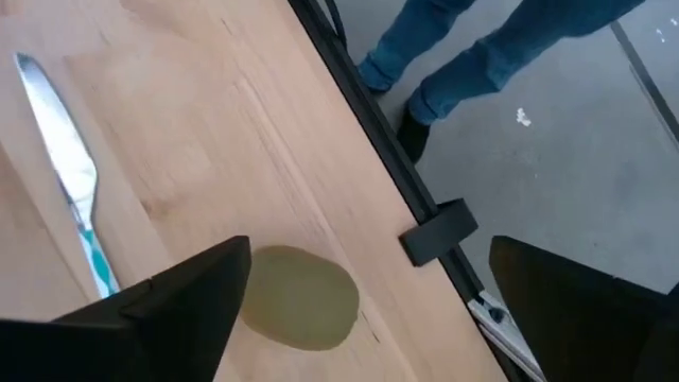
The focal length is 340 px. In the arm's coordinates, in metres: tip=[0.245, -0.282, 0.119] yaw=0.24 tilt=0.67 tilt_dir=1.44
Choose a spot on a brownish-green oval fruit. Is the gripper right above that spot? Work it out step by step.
Brownish-green oval fruit: pixel (300, 304)
Where the gripper would land: (323, 268)
Offset right in the image ~ -0.013 m
Offset up in the image ~ -0.018 m
Image right, in the arm's axes = (cos(yaw), sin(yaw)) = (cos(0.24), sin(0.24)) = (0.971, 0.238)
Image up, in the arm's axes = (-sin(yaw), cos(yaw)) = (-0.238, 0.971)
Move = offset right * image right + offset up * image up = -0.013 * (0.971, 0.238) + (-0.018) * (-0.238, 0.971) = (-0.008, -0.021) m
Target = tip + move = (0.245, -0.282) + (-0.008, -0.021) = (0.237, -0.303) m
Distance to move = sqrt((-0.008)**2 + (-0.021)**2) = 0.022 m
Lined up (within 0.02 m)? 0.022 >= 0.02, so no
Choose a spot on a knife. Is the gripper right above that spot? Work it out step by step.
Knife: pixel (67, 150)
Where the gripper would land: (323, 268)
Offset right in the image ~ -0.141 m
Offset up in the image ~ 0.066 m
Image right, in the arm's axes = (cos(yaw), sin(yaw)) = (cos(0.24), sin(0.24)) = (0.971, 0.238)
Image up, in the arm's axes = (-sin(yaw), cos(yaw)) = (-0.238, 0.971)
Move = offset right * image right + offset up * image up = -0.141 * (0.971, 0.238) + 0.066 * (-0.238, 0.971) = (-0.153, 0.031) m
Target = tip + move = (0.245, -0.282) + (-0.153, 0.031) = (0.092, -0.251) m
Distance to move = sqrt((-0.153)**2 + 0.031**2) = 0.156 m
Lined up (within 0.02 m)? 0.156 >= 0.02, so no
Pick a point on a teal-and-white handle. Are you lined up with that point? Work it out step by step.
Teal-and-white handle: pixel (100, 266)
Where the gripper would land: (323, 268)
Offset right in the image ~ -0.116 m
Offset up in the image ~ 0.002 m
Image right, in the arm's axes = (cos(yaw), sin(yaw)) = (cos(0.24), sin(0.24)) = (0.971, 0.238)
Image up, in the arm's axes = (-sin(yaw), cos(yaw)) = (-0.238, 0.971)
Move = offset right * image right + offset up * image up = -0.116 * (0.971, 0.238) + 0.002 * (-0.238, 0.971) = (-0.113, -0.026) m
Target = tip + move = (0.245, -0.282) + (-0.113, -0.026) = (0.132, -0.308) m
Distance to move = sqrt((-0.113)**2 + (-0.026)**2) = 0.116 m
Lined up (within 0.02 m)? 0.116 >= 0.02, so no
